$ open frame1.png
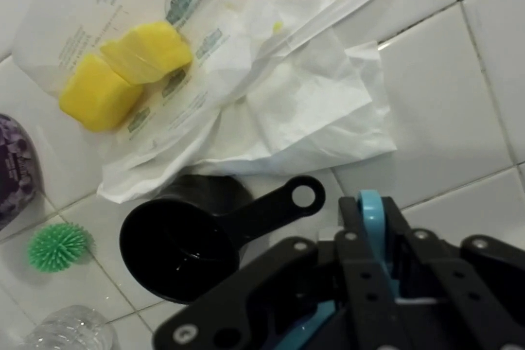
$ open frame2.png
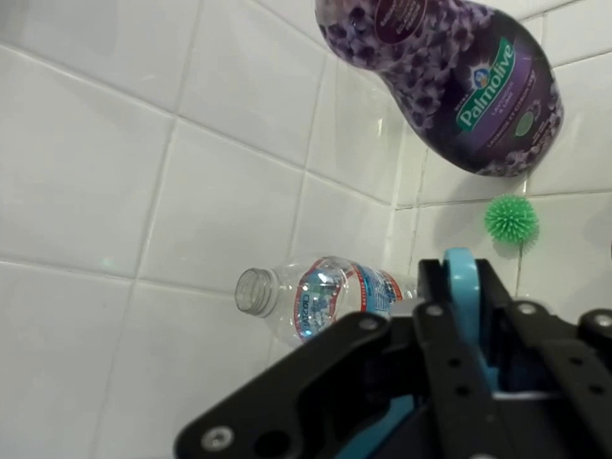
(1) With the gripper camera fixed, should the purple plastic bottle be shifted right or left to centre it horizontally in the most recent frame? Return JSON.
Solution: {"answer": "left"}
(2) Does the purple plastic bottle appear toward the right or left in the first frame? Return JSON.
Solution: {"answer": "left"}
